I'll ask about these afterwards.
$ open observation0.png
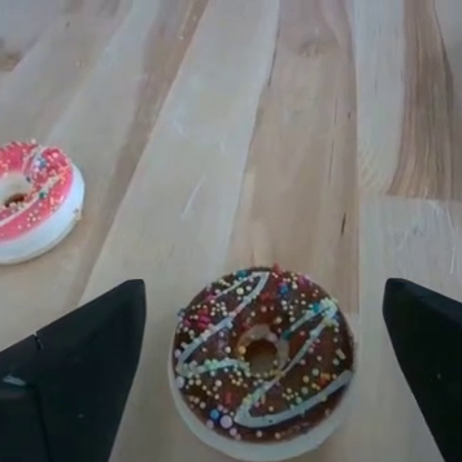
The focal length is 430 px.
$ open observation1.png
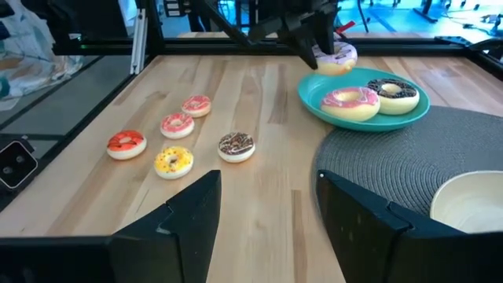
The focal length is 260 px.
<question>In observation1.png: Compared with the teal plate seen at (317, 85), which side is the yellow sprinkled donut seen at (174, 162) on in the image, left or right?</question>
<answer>Left</answer>
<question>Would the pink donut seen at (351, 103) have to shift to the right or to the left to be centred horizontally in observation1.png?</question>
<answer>Left</answer>
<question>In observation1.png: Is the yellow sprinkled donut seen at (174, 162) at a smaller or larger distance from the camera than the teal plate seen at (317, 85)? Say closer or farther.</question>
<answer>Closer</answer>
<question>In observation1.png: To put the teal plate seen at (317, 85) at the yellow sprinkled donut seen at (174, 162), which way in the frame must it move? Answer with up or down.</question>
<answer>Down</answer>
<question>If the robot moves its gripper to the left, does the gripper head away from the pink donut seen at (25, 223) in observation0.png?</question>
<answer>No</answer>
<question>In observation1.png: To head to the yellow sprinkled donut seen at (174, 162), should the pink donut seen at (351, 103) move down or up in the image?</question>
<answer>Down</answer>
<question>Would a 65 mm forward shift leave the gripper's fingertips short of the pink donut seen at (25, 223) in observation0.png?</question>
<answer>No</answer>
